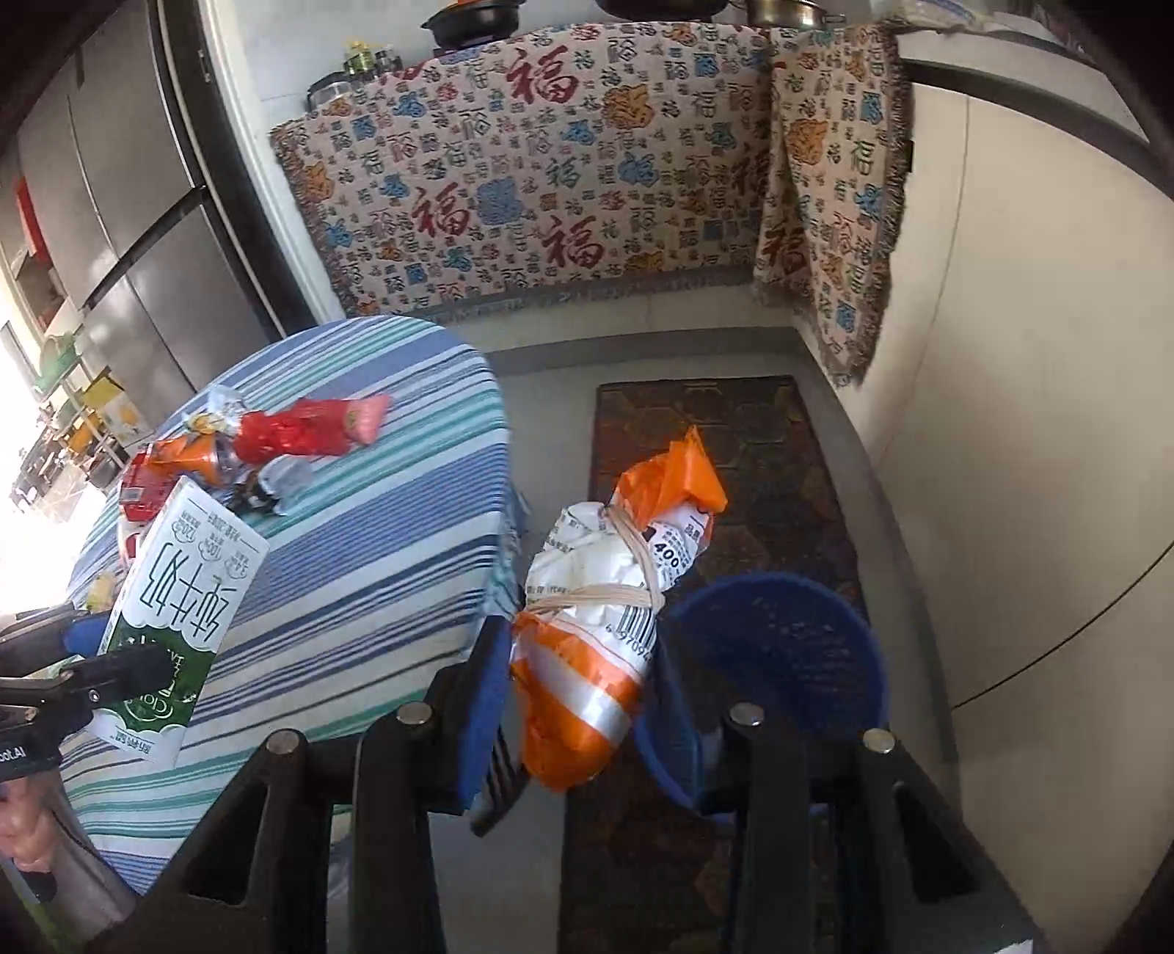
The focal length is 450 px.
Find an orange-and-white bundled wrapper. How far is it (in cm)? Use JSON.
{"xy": [585, 630], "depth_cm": 9.6}
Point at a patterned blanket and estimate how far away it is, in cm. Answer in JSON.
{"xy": [556, 164], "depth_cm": 63.1}
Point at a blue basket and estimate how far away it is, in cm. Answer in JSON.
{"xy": [780, 637], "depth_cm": 48.5}
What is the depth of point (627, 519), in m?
0.115
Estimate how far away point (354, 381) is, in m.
0.380
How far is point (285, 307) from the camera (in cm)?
78.1
